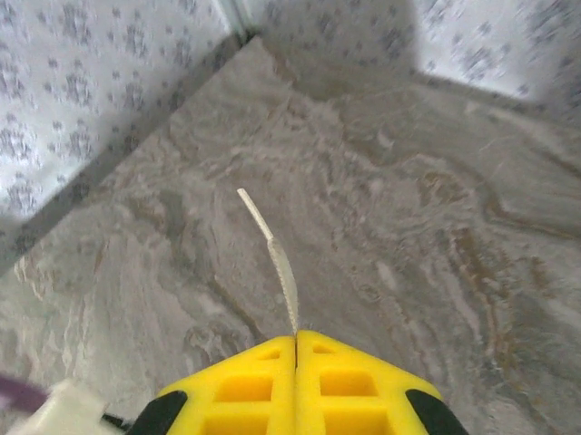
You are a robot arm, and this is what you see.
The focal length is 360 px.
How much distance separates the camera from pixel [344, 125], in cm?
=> Approx. 47.8 centimetres.
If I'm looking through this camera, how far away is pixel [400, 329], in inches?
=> Approx. 13.1 inches.
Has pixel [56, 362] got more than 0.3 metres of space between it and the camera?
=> Yep.
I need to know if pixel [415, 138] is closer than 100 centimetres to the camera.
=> Yep.
